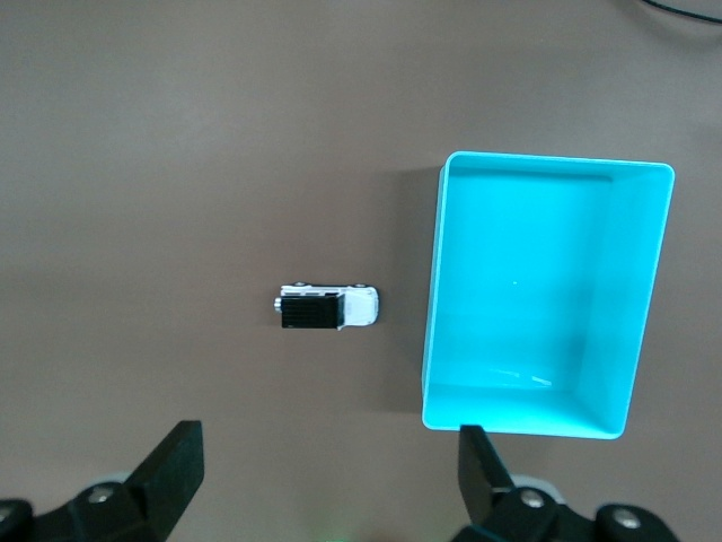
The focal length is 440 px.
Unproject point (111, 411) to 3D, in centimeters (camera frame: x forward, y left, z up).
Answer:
(63.2, 36.9, -20.3)

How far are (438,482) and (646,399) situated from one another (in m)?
0.322

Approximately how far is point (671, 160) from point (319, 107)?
0.449m

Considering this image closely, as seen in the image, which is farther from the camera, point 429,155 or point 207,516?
point 207,516

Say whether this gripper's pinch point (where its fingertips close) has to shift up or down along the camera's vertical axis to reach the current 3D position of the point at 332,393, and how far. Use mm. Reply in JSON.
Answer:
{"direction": "down", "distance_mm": 112}

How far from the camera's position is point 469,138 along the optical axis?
54.6 centimetres

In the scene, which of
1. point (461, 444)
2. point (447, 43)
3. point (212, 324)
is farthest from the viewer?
point (212, 324)

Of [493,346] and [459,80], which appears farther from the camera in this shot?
[493,346]

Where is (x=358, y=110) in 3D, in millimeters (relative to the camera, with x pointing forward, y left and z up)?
(541, 7, 202)

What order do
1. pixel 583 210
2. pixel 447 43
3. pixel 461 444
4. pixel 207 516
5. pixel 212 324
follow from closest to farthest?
pixel 461 444
pixel 447 43
pixel 583 210
pixel 212 324
pixel 207 516

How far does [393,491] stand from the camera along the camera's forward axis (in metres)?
0.652

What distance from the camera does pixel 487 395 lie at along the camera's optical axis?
596 millimetres

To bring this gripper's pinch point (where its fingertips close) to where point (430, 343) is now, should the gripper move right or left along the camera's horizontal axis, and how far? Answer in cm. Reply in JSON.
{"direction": "right", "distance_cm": 9.1}

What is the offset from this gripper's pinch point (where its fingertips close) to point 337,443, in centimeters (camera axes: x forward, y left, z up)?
(47.3, 2.7, -18.9)

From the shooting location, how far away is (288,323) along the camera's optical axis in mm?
549

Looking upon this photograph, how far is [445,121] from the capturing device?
1.780 feet

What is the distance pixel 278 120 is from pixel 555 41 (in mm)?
351

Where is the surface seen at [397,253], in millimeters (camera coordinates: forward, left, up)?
(578, -45, 25)

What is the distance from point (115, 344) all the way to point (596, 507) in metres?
0.746

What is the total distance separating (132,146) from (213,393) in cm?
35.1

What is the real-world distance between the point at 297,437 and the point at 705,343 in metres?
0.588

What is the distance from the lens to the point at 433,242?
57.4cm

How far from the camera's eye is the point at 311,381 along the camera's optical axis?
2.026ft

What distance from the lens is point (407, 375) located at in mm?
614

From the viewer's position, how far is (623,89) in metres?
0.531

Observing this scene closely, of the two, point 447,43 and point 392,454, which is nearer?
point 447,43

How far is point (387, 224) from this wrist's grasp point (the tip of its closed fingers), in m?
0.427
